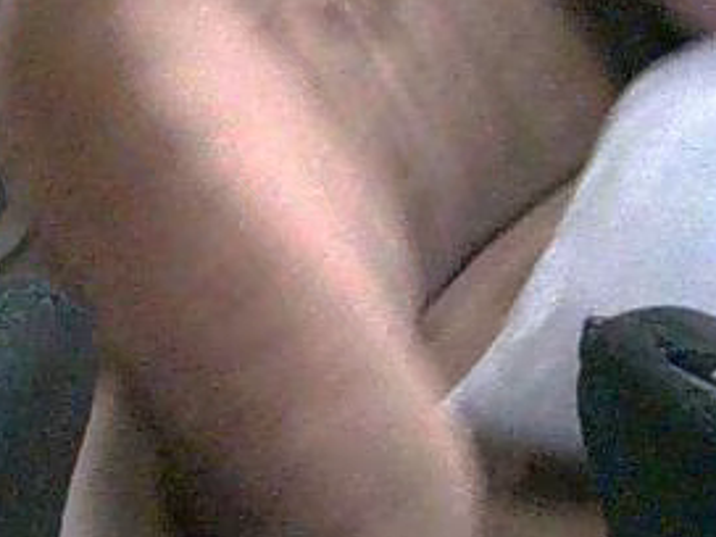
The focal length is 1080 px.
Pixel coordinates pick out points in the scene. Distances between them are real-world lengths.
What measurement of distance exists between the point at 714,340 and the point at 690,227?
0.530 meters

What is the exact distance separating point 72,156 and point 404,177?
0.296 meters

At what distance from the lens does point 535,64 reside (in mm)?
873

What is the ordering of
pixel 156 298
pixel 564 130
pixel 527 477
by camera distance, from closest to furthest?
pixel 156 298 → pixel 527 477 → pixel 564 130

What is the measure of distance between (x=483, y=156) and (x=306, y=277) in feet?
1.115

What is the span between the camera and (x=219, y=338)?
50.8 centimetres

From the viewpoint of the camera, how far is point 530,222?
2.858 feet

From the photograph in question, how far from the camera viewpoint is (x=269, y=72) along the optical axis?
0.692m

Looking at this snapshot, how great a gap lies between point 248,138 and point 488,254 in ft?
1.035

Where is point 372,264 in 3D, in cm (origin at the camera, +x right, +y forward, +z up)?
(0.8, 69.9, 0.2)

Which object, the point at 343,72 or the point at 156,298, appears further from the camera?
the point at 343,72

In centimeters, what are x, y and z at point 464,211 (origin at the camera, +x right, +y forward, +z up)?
(7.9, 83.3, 4.3)

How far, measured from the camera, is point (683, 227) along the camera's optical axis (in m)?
0.598

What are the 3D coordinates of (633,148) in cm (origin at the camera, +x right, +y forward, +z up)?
(16.6, 67.7, 7.3)

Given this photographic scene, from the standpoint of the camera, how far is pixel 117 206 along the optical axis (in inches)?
21.10

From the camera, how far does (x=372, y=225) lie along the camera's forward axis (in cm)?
72.6

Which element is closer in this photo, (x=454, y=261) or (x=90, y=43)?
(x=90, y=43)

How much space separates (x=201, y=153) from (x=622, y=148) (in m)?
0.277

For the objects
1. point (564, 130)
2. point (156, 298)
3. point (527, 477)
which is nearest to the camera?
point (156, 298)

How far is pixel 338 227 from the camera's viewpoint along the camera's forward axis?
625 mm

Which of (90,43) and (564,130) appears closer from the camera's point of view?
(90,43)

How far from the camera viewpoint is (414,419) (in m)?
0.553

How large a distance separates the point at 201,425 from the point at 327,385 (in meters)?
0.063
